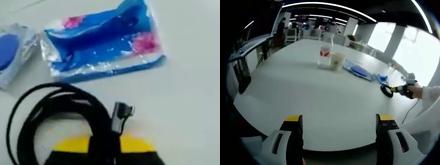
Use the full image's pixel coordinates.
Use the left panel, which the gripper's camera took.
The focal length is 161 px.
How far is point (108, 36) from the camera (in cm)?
18.3
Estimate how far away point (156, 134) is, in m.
0.118
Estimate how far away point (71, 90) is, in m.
0.157
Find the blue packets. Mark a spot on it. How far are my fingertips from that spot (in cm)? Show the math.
Where the fingertips would meet: at (116, 130), depth: about 12.8 cm
Blue packets: at (103, 39), depth: about 18.4 cm
Forward = object depth - fingertip depth = 18.4 - 12.8 = 5.6 cm
Right of the fingertips: about -1.0 cm
Down from the fingertips: about -8.5 cm
Total distance = sqrt(forward^2 + right^2 + down^2) = sqrt(5.6^2 + (-1.0)^2 + (-8.5)^2) = 10.2 cm
